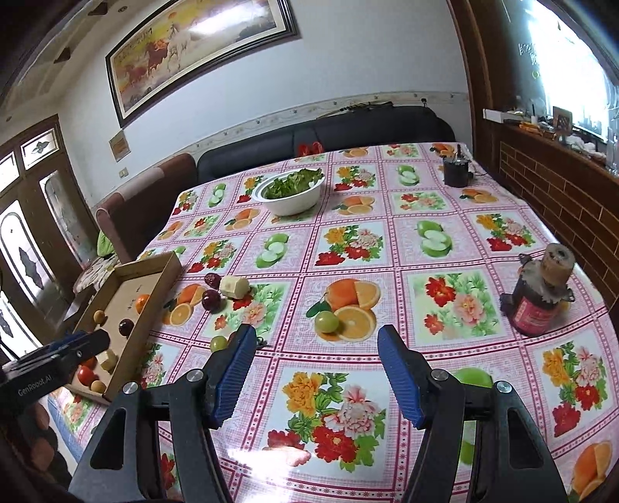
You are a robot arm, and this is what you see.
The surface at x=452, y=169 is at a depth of 400 millimeters.
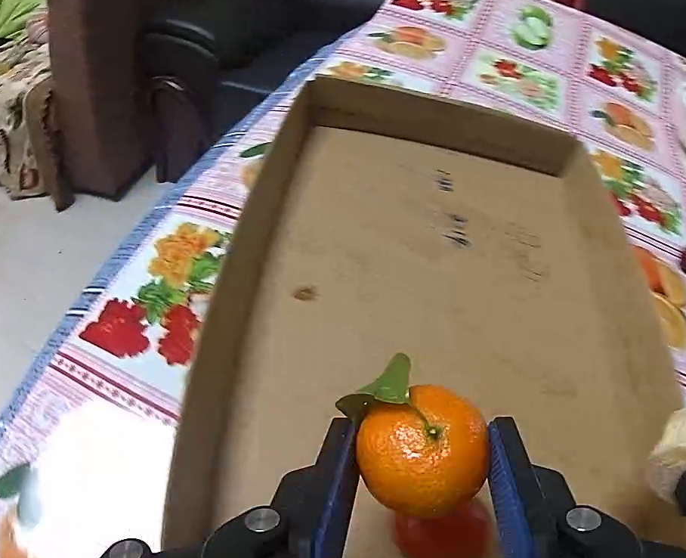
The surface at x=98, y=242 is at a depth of 1307 millimeters.
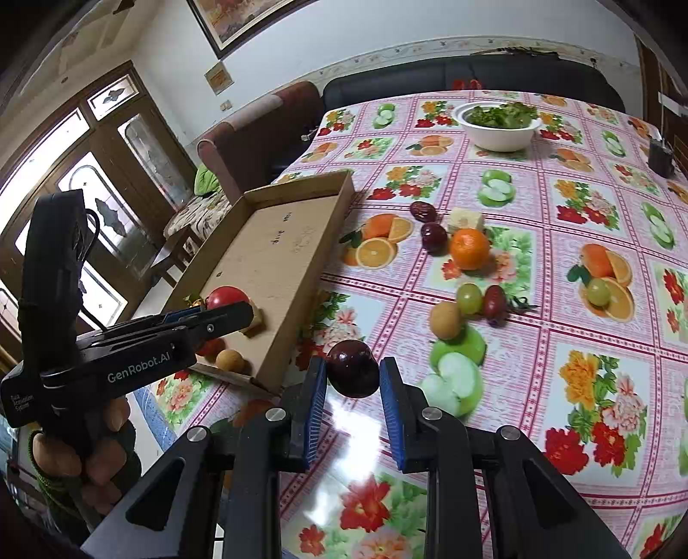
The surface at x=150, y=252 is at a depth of 2419 millimeters.
